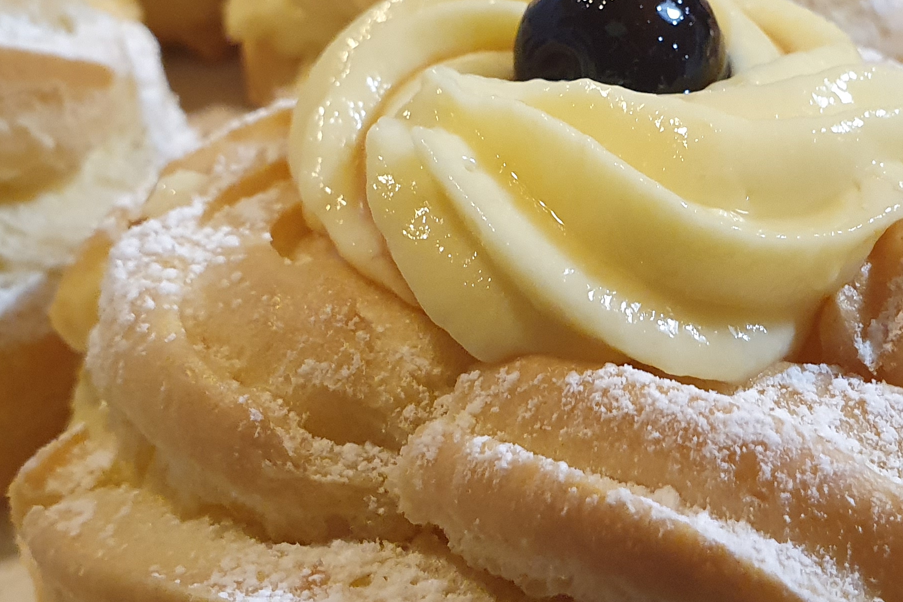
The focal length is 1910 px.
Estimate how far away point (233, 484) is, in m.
0.15
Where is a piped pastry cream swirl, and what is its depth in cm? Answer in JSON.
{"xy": [611, 179], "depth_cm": 14.4}
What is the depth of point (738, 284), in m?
0.14
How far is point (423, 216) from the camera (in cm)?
14.7
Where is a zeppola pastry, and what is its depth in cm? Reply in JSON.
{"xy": [595, 462], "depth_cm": 13.8}
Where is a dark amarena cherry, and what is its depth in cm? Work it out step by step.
Pixel: (621, 32)
Edges: (520, 26), (722, 36)
Size in the image = √((722 − 520)² + (36 − 26)²) = 202 px
Real size ≈ 1.7 cm
Depth = focal length × real size ÷ size in the image = 1910 × 1.7 ÷ 202 = 16.1 cm
